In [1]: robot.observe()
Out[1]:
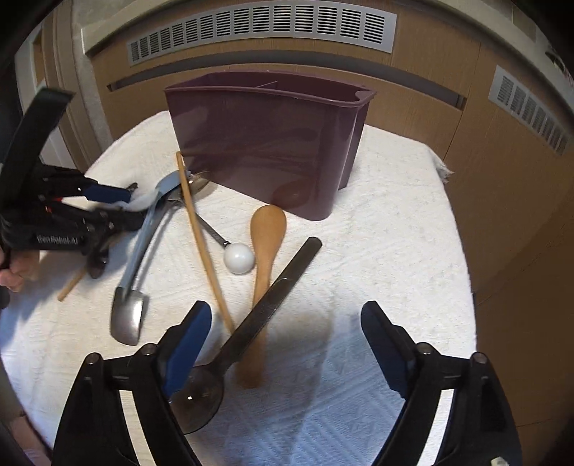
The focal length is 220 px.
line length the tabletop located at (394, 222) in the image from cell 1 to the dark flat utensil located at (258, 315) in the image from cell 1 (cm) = 15
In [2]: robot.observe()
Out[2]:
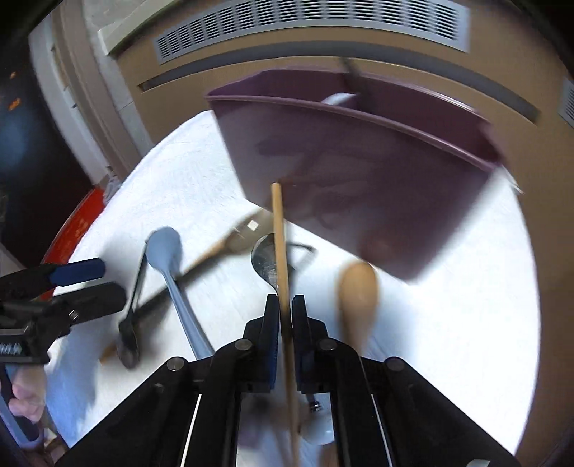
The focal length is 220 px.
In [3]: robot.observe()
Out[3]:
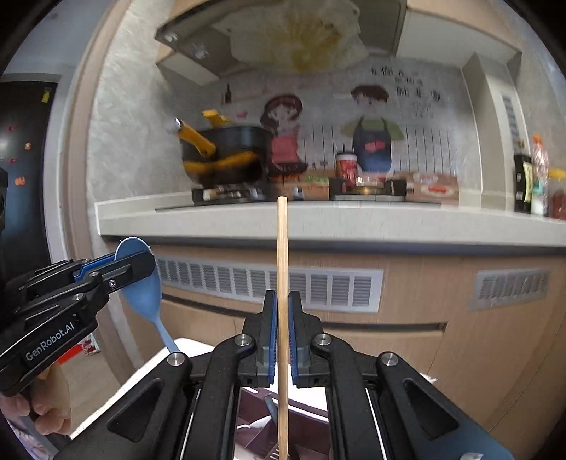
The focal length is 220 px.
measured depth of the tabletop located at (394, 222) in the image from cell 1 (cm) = 19
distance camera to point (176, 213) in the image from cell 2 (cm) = 21
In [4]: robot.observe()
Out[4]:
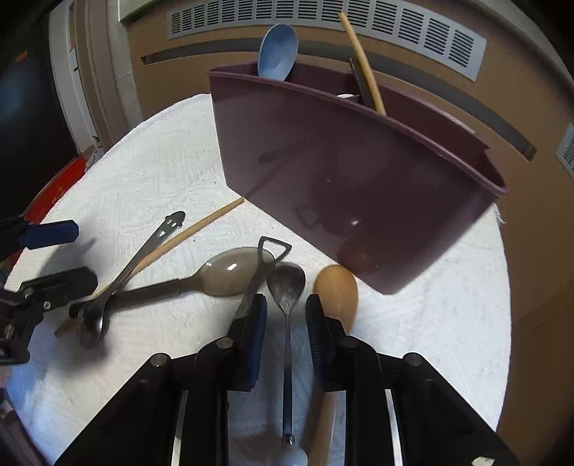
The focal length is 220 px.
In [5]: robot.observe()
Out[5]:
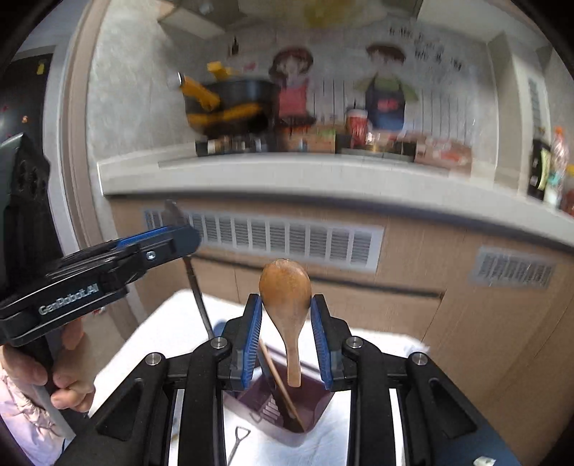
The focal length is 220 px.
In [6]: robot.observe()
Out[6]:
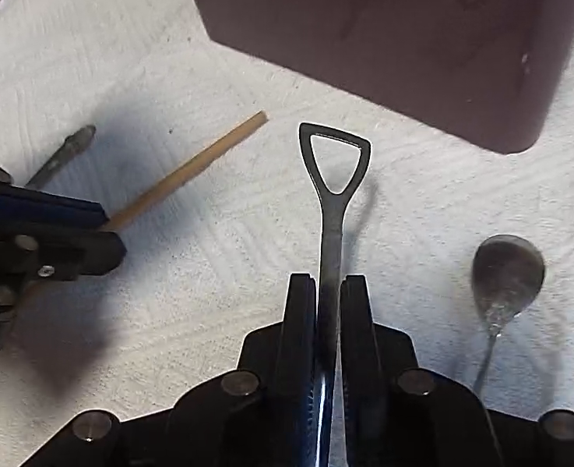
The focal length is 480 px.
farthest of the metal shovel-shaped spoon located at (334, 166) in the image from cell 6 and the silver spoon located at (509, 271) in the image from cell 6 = metal shovel-shaped spoon
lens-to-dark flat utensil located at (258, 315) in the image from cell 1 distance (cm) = 13
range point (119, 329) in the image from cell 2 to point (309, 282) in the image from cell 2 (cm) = 16
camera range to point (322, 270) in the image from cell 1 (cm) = 16
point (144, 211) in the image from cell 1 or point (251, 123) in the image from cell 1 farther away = point (144, 211) in the image from cell 1
